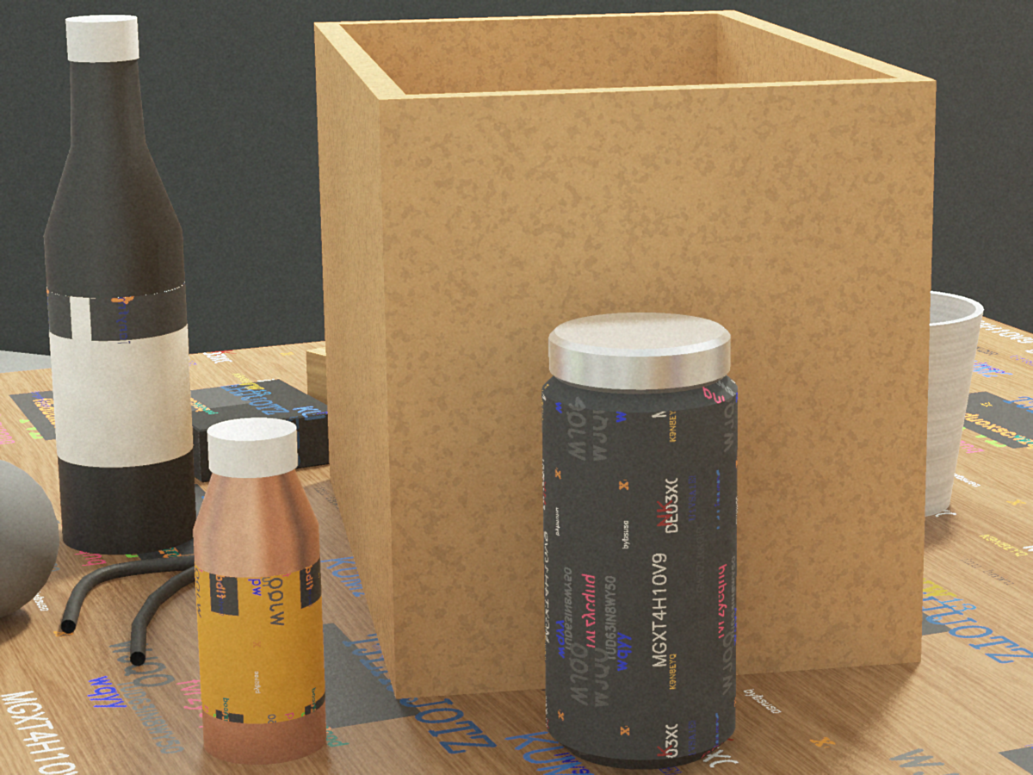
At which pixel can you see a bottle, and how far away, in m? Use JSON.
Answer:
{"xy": [117, 314], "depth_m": 1.038}

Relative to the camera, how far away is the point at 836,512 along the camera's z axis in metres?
0.898

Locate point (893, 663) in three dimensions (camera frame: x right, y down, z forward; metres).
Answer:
(0.143, 0.104, 0.916)

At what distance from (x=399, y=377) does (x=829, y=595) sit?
184 millimetres

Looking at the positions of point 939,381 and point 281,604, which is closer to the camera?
point 281,604

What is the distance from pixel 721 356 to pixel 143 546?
36.1cm

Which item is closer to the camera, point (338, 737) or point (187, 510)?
point (338, 737)

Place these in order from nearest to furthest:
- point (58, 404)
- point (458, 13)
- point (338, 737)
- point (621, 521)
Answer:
1. point (621, 521)
2. point (338, 737)
3. point (58, 404)
4. point (458, 13)

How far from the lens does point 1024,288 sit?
4.209 meters

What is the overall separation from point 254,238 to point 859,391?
4.076 metres

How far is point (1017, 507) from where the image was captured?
1.112 m

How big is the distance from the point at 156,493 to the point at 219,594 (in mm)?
251

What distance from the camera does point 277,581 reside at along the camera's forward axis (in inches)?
32.12

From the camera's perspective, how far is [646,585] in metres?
0.798

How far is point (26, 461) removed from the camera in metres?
1.217

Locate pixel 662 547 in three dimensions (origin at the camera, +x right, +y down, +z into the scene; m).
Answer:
(0.048, 0.052, 0.796)

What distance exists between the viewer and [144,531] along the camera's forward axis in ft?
3.486

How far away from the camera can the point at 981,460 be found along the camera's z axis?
3.908 feet
